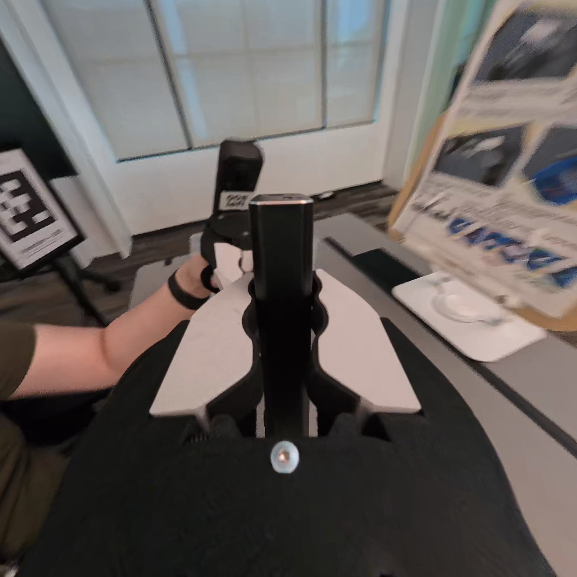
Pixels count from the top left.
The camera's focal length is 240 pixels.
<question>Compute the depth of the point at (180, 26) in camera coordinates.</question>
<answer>about 6.7 ft</answer>
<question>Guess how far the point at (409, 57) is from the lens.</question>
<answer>about 8.5 ft</answer>
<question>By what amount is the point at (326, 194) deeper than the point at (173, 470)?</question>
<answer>about 10.1 ft</answer>
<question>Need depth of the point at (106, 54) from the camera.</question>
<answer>about 6.5 ft</answer>
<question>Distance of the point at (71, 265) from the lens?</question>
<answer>about 4.5 ft</answer>
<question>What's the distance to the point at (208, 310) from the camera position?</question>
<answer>about 0.3 ft</answer>
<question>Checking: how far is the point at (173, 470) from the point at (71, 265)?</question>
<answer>about 5.9 ft</answer>
